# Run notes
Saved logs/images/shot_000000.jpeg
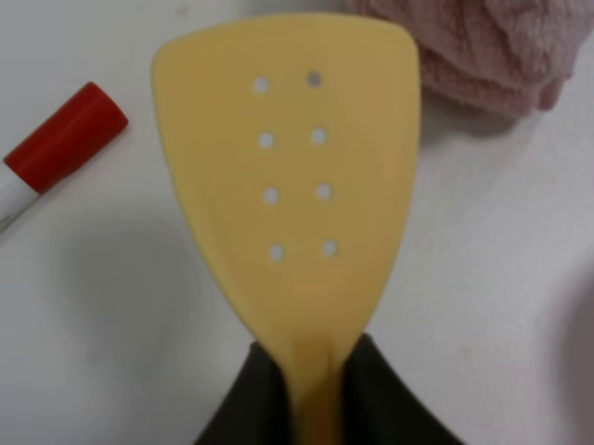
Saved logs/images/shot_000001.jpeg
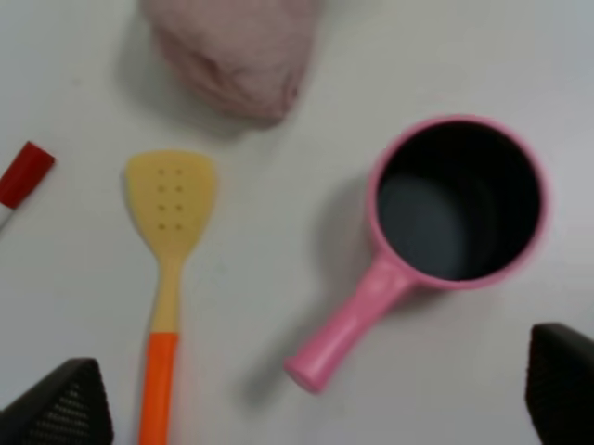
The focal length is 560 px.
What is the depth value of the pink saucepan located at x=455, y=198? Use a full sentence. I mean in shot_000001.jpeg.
The camera sees the pink saucepan located at x=455, y=198 at a depth of 11.7 inches.

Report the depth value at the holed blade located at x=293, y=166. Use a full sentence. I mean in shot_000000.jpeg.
Seen from the camera, the holed blade located at x=293, y=166 lies at a depth of 3.7 inches.

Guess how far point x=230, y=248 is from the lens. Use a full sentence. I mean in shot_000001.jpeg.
The camera sees point x=230, y=248 at a depth of 12.3 inches.

